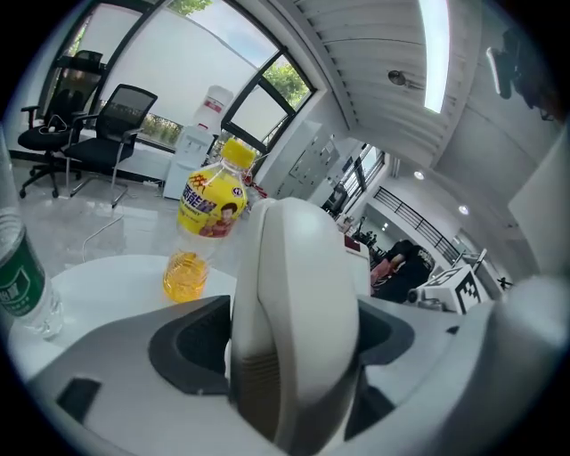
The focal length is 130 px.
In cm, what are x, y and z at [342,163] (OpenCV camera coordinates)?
(157.0, -185.2, 343.2)

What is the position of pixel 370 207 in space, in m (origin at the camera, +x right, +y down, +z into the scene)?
(4.947, -1.208, 7.120)

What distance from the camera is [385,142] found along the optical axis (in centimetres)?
214.9

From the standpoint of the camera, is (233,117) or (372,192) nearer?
(233,117)

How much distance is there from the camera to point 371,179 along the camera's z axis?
6.69 m

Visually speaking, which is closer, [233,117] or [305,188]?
[233,117]

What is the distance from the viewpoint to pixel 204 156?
123.8cm

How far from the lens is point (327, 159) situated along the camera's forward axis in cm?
227.5

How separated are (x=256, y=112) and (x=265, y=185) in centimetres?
123.5

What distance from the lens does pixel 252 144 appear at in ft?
6.71

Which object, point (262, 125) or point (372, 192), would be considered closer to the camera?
point (262, 125)

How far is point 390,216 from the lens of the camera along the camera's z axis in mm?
6320

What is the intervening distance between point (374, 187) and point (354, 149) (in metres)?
4.53

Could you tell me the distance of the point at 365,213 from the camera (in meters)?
7.35

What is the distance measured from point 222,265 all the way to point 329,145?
2.42 meters

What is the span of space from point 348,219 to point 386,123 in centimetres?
509.4

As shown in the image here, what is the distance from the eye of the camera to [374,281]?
1627mm

